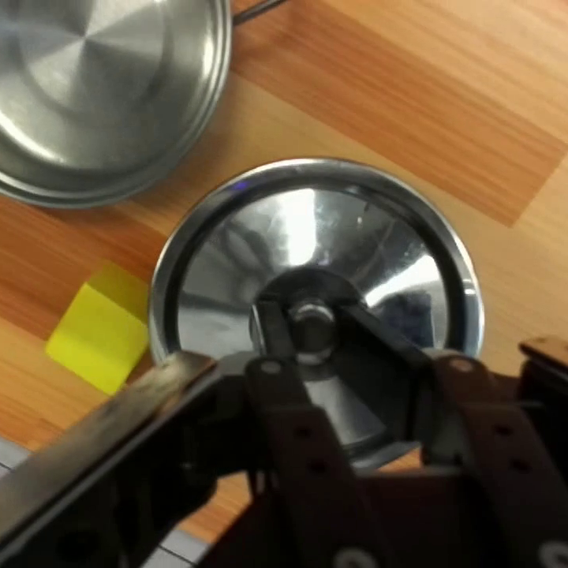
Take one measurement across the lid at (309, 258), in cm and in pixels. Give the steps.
Actual size ≈ 9.0 cm
Endpoints: (159, 260), (467, 256)
Size in the image = √((467 - 159)² + (260 - 256)²) = 308 px
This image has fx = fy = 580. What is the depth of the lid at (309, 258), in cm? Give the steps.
Distance = focal length × actual size / size in the image = 580 × 9.0 / 308 = 16.9 cm
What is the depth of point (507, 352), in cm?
21.2
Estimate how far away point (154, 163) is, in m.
0.18
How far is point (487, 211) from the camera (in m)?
0.20
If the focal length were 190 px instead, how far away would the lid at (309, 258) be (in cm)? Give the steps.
Distance = focal length × actual size / size in the image = 190 × 9.0 / 308 = 5.6 cm
